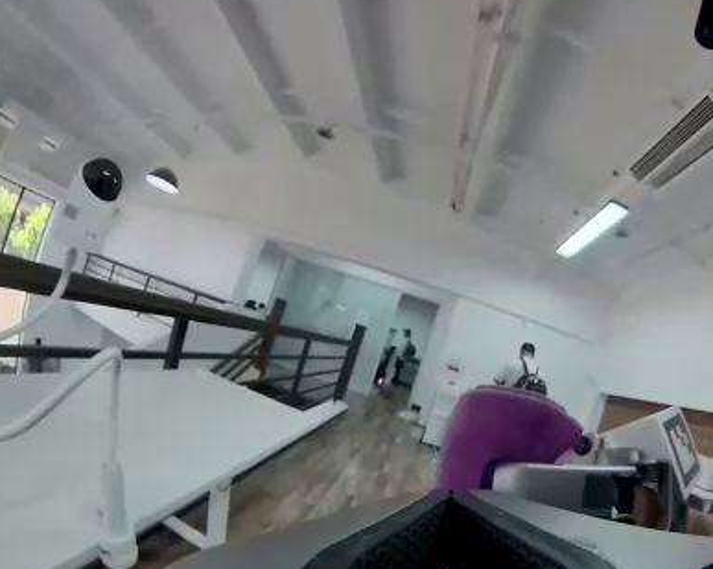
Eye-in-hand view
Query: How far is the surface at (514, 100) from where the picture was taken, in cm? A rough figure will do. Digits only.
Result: 248
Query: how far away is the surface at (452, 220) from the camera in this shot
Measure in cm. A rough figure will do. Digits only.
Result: 496
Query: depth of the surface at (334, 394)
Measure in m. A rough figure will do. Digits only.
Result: 4.49
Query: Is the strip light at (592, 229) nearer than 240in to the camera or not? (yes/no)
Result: Yes.
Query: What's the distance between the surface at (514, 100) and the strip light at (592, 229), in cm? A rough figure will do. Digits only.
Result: 164
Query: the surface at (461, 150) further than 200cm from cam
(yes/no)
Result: Yes.
